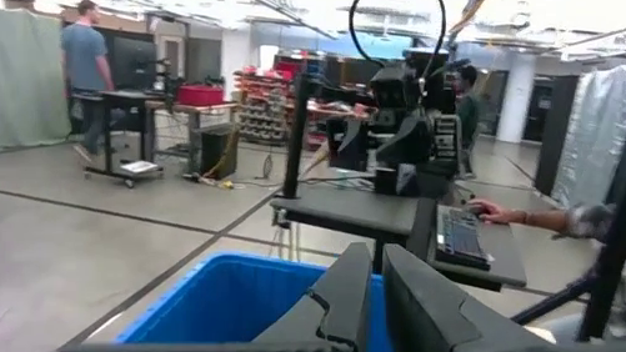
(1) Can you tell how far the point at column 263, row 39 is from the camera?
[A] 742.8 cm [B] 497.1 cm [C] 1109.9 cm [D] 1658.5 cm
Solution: [B]
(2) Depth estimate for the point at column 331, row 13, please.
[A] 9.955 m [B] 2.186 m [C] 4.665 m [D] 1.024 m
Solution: [C]
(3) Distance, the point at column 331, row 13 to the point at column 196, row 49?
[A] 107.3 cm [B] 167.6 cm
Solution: [B]
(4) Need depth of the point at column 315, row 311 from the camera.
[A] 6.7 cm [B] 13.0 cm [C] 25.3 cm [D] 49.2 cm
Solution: [A]
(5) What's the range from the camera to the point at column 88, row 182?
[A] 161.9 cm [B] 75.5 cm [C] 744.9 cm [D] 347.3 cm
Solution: [D]
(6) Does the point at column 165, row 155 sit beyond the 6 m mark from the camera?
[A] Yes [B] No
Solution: [B]
